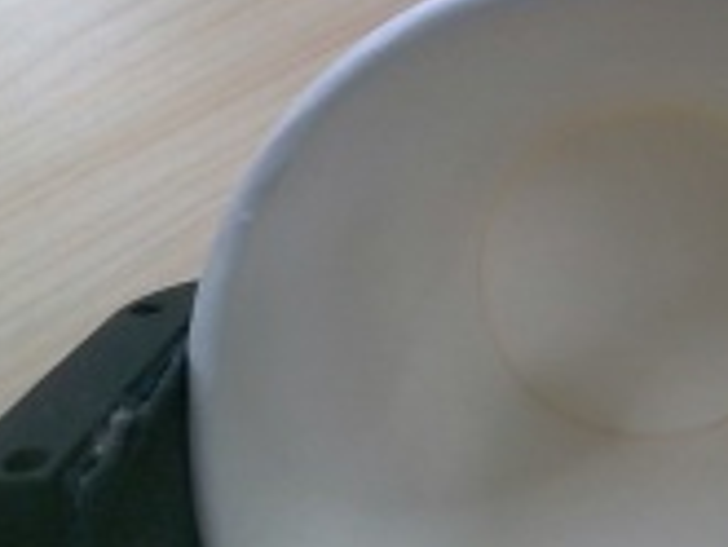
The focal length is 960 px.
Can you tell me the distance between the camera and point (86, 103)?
0.901 feet

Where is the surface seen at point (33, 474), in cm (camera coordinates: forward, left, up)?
(6.8, 2.2, -1.3)

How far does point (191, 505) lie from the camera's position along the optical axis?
0.285ft

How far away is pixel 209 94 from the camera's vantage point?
0.916 ft

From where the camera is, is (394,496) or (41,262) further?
(41,262)

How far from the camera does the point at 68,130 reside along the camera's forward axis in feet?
0.884

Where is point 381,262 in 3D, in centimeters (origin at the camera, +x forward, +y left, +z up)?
(9.8, -0.2, 0.1)

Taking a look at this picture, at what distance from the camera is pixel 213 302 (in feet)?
0.272

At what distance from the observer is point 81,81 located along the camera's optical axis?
279mm

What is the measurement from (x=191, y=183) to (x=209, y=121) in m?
0.022

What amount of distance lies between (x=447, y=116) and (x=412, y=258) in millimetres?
19

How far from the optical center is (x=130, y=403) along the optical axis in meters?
0.079

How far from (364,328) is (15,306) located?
0.533 feet

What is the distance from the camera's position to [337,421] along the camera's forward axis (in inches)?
3.84

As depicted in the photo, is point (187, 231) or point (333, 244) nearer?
point (333, 244)

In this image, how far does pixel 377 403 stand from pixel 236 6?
0.223 m

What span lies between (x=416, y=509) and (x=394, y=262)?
2.6 centimetres

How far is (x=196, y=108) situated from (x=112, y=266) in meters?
0.055

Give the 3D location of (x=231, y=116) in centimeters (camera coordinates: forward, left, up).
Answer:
(27.5, 3.6, 4.4)

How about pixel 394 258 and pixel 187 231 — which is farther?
pixel 187 231

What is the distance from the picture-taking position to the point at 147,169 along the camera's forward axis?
0.864 feet
